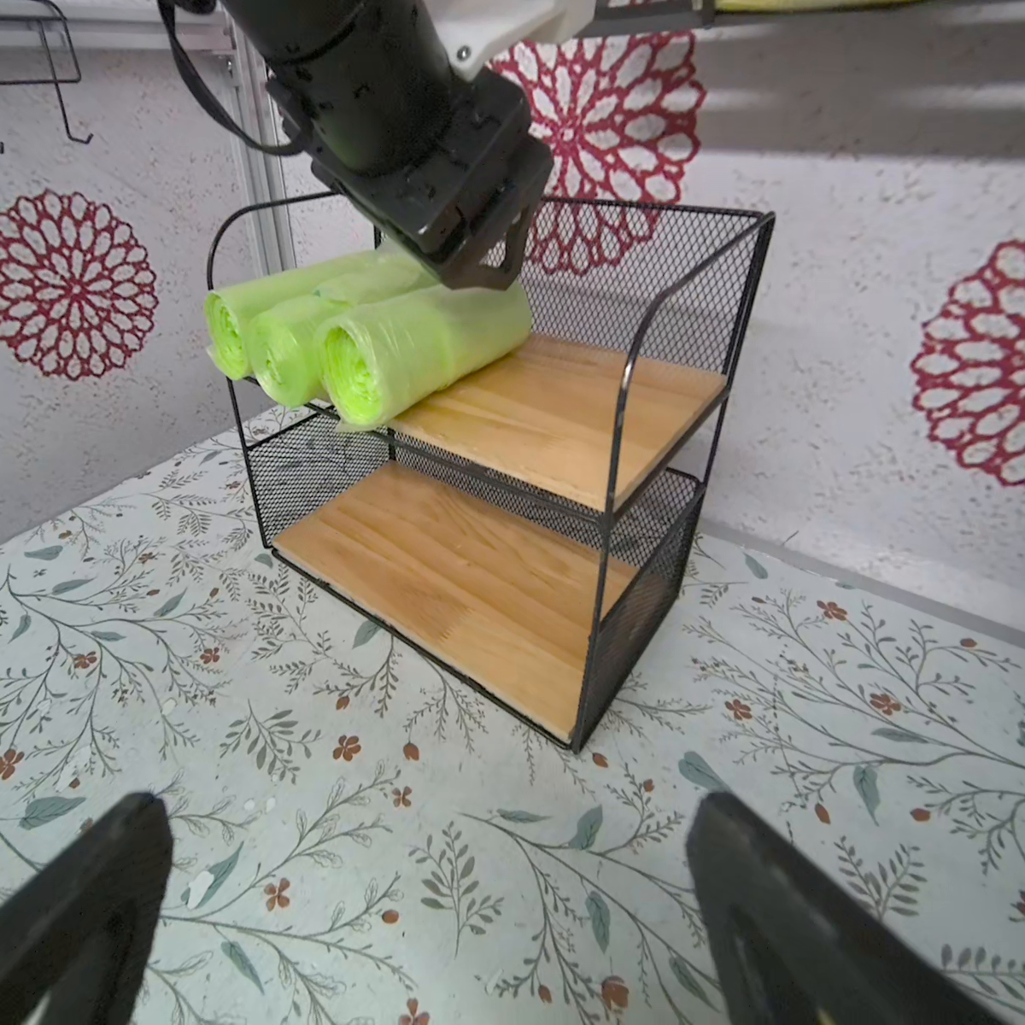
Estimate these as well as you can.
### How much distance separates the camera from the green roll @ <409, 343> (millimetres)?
302 millimetres

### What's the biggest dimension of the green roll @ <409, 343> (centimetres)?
13.9 centimetres

